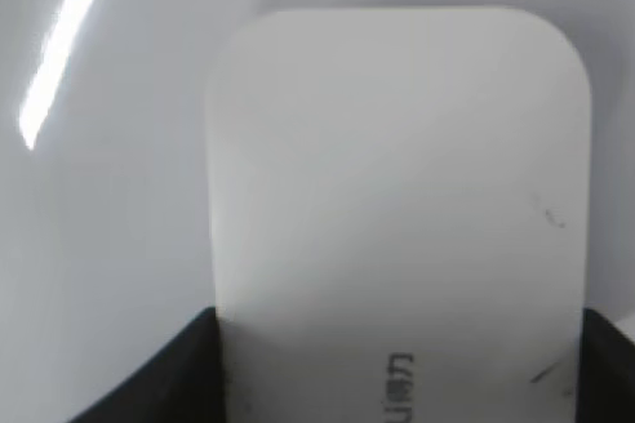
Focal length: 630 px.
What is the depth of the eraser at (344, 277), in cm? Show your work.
Physical size ≈ 6.0 cm
Endpoints: (214, 277), (585, 277)
Size in pixels = 585 - 214 = 371 px
Distance from the camera = focal length · physical size / size in pixels = 630 · 6.0 / 371 = 10.2 cm
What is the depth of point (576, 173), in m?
0.099
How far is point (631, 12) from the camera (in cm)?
11.3
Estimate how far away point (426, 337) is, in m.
0.103
